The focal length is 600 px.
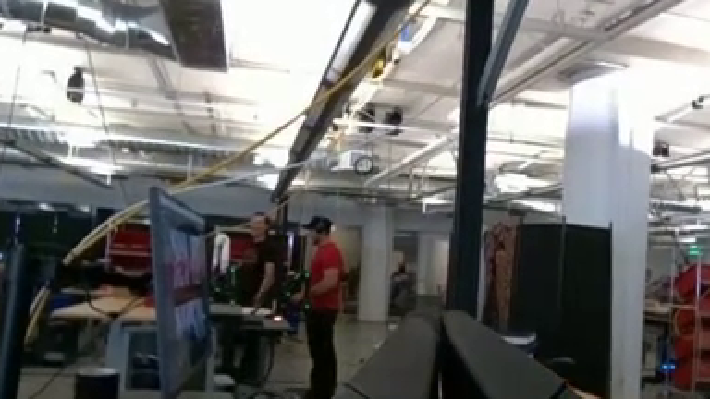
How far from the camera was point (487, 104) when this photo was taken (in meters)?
0.93

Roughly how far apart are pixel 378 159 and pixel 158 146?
2.12 meters

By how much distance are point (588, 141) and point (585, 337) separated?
1749 millimetres

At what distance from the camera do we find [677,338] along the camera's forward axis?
5611mm

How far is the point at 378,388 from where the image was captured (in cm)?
7.2

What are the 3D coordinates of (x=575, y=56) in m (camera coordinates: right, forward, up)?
(1.537, 4.138, 0.995)

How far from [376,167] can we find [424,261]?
40.43 inches

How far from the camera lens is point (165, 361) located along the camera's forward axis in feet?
4.03

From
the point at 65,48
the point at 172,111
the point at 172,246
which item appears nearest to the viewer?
the point at 172,246

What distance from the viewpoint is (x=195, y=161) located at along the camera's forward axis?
235.83 inches

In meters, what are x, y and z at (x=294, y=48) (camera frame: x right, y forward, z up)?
(-0.431, 4.440, 1.090)

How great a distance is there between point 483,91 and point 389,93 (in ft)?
15.69

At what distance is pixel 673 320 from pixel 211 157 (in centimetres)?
481.5

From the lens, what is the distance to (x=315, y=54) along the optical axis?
447.2cm

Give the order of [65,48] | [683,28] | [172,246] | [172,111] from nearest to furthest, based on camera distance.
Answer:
[172,246]
[683,28]
[65,48]
[172,111]

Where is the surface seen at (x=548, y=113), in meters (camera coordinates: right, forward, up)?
(1.789, 5.500, 0.793)

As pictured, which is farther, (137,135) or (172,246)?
(137,135)

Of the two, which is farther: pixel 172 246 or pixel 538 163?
pixel 538 163

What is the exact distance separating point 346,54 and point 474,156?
2.09 m

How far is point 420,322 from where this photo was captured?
9.7cm

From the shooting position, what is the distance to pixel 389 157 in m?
5.87

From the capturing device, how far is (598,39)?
12.430 ft

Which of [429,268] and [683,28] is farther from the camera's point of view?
[429,268]
